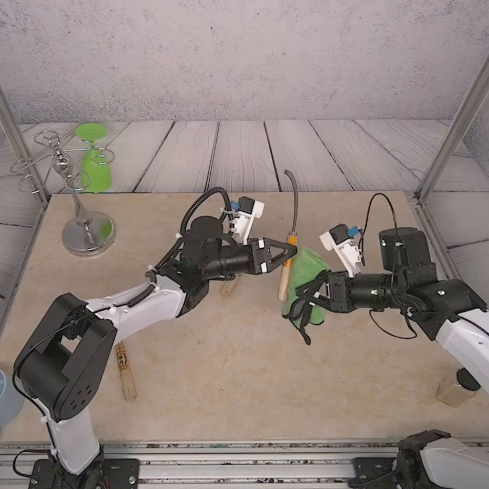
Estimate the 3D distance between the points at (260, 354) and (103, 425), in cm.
36.5
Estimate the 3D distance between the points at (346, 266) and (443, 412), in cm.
43.8
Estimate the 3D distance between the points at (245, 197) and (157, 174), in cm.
51.7
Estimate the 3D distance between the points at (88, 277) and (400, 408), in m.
0.788
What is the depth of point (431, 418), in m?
0.821
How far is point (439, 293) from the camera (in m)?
0.546
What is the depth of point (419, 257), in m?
0.592
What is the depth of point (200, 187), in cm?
125.7
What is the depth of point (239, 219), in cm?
76.4
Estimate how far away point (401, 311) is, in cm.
59.2
